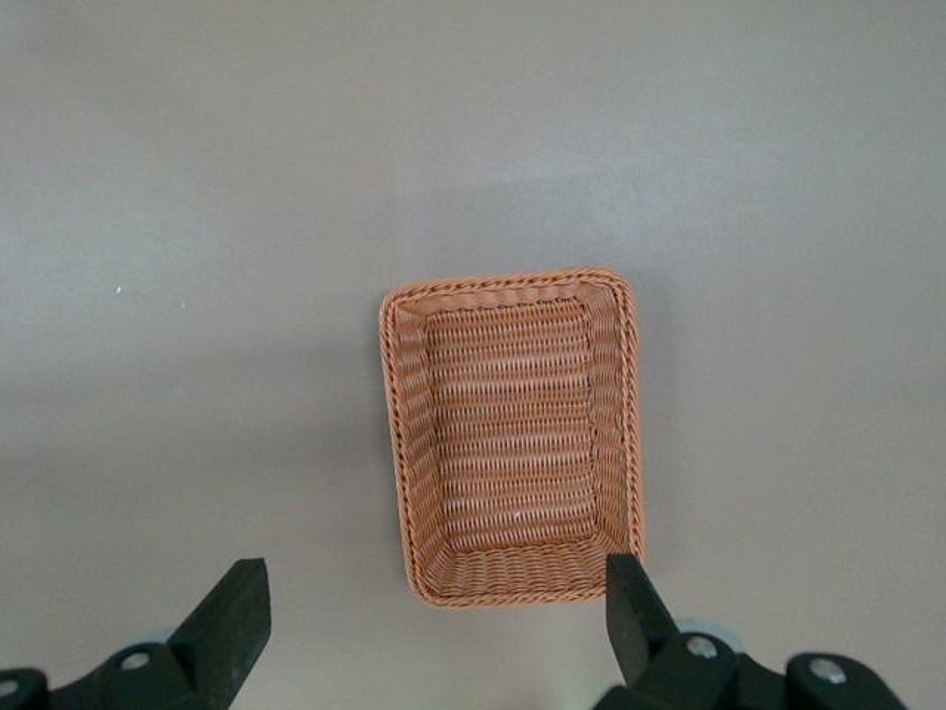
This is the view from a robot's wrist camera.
The sideways correction needed to align the end effector with the basket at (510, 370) is 2.0 in right.
Along the gripper's pointing direction, the basket lies ahead of the fingertips by 17.6 in.
